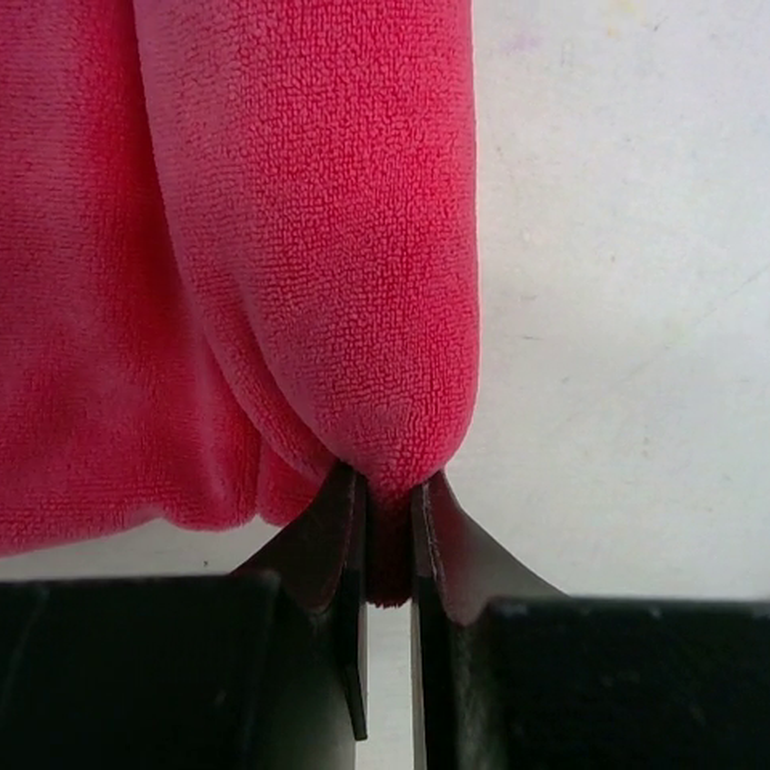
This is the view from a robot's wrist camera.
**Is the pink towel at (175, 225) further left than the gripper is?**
Yep

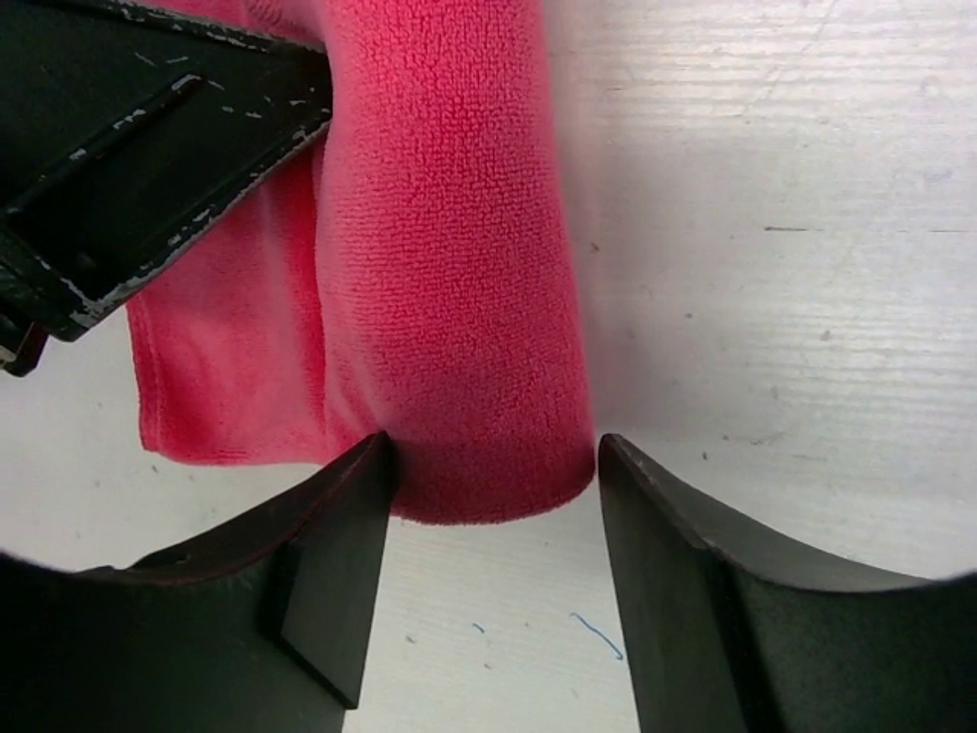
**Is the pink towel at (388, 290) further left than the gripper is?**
Yep

